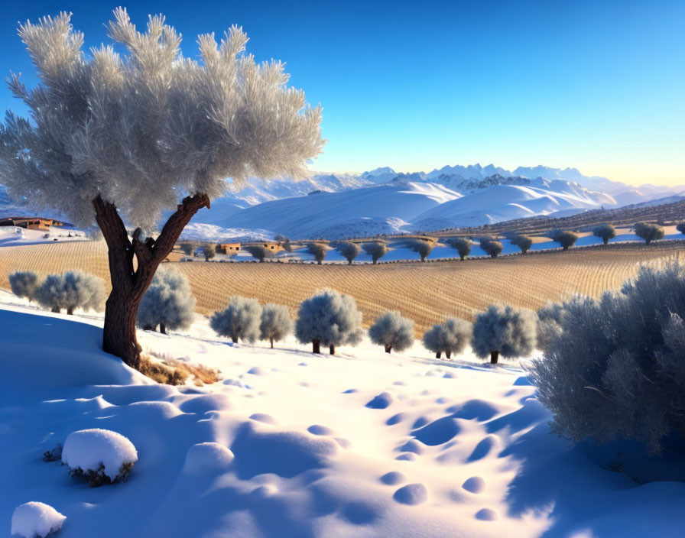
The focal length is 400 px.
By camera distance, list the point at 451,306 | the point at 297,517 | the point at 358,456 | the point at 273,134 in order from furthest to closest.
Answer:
the point at 451,306 > the point at 273,134 > the point at 358,456 > the point at 297,517

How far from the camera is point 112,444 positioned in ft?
13.1

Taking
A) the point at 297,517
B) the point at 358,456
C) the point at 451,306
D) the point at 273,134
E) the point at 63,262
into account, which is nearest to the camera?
the point at 297,517

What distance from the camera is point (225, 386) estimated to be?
7766 millimetres

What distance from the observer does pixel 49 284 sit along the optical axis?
22844 mm

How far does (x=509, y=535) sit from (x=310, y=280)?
5016 centimetres

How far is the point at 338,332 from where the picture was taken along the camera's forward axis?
2059 cm

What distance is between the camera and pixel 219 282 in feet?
157

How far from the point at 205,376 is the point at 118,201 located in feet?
12.8

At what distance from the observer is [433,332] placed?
934 inches

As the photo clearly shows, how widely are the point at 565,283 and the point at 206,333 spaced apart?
44089mm

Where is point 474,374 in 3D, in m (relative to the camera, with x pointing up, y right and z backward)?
(-3.14, 3.94, -11.87)

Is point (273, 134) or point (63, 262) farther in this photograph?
point (63, 262)

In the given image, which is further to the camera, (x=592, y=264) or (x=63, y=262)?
(x=592, y=264)

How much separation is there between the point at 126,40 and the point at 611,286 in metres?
54.0

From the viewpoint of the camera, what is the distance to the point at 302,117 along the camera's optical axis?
284 inches

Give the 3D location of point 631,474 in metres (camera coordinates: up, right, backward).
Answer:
(-2.11, 2.98, -4.09)

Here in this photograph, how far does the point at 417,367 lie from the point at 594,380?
1067 centimetres

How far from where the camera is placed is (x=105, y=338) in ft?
25.9

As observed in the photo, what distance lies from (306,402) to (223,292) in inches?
1485

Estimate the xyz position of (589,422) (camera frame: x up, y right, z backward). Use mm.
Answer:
(-1567, 2528, -4062)

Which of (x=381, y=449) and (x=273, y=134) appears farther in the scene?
(x=273, y=134)

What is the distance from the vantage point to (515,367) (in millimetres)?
21359
